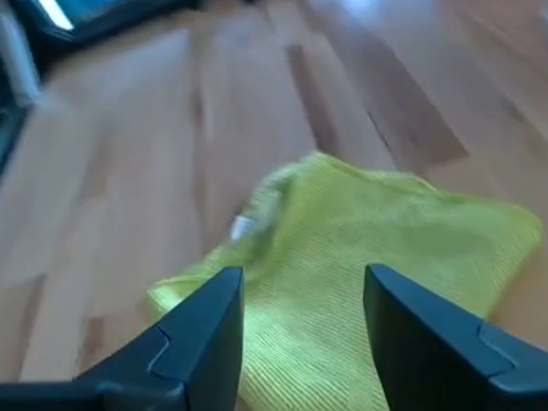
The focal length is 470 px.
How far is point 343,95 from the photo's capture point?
37.7cm

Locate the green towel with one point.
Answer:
(358, 261)

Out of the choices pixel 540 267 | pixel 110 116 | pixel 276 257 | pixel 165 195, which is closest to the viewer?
pixel 540 267

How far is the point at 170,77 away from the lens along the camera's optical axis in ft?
1.648

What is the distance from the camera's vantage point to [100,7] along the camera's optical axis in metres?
0.668

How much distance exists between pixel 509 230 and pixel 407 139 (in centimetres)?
10.5

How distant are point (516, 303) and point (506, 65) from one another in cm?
19.5

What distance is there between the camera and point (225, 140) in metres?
0.388

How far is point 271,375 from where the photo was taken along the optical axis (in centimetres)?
21.6

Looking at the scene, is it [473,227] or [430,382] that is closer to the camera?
[430,382]

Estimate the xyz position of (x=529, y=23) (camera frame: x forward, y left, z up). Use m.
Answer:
(0.360, -0.196, 0.139)

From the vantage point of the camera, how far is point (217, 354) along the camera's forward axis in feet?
0.236

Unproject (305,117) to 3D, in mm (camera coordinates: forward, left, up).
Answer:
(374, -25, 70)

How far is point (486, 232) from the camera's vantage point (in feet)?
0.771

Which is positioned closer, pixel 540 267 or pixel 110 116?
pixel 540 267

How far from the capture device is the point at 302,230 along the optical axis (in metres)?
0.273

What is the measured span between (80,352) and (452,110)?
11.37 inches

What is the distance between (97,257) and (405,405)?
29.8 centimetres
